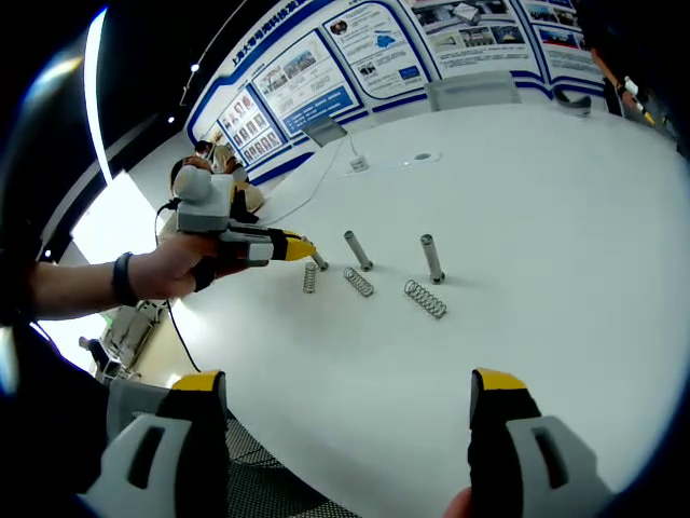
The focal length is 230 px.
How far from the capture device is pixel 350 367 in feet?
0.666

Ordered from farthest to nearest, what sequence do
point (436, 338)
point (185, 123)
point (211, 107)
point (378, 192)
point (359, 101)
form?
point (185, 123) > point (211, 107) > point (359, 101) > point (378, 192) > point (436, 338)

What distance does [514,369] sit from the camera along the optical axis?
12.8 centimetres

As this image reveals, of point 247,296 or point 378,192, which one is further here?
point 378,192

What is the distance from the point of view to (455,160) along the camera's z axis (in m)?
0.392

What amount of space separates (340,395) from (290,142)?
10.253ft

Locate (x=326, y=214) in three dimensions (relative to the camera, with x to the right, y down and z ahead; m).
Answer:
(-0.049, -0.112, 0.465)

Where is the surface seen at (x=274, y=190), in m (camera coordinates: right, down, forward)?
(-0.323, -0.332, 0.899)

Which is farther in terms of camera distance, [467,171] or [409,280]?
[467,171]

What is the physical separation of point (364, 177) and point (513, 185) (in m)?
0.344

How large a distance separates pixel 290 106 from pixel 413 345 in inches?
114.36

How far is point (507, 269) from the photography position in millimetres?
191

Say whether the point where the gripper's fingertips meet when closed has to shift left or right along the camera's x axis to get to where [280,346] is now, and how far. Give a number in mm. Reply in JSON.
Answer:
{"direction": "left", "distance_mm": 90}

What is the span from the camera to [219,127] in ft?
9.140

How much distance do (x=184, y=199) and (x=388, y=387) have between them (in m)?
0.278

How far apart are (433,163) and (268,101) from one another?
283.2cm

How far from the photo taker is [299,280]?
13.53 inches

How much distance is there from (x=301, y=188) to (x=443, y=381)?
0.702 meters

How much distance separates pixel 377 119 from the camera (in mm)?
1951

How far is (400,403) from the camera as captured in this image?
158 millimetres

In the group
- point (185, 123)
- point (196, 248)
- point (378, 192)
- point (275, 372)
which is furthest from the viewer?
point (185, 123)

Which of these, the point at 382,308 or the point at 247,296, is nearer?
the point at 382,308

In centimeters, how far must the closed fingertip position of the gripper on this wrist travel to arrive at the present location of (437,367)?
8.2

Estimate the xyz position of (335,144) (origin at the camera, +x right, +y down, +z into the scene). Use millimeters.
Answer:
(-71, -642, 1054)

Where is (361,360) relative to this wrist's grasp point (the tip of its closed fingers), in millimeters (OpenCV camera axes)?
(8, 27, 77)

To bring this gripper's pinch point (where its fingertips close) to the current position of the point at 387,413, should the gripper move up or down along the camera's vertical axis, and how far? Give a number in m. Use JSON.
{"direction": "down", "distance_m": 0.057}

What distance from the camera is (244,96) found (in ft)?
7.152
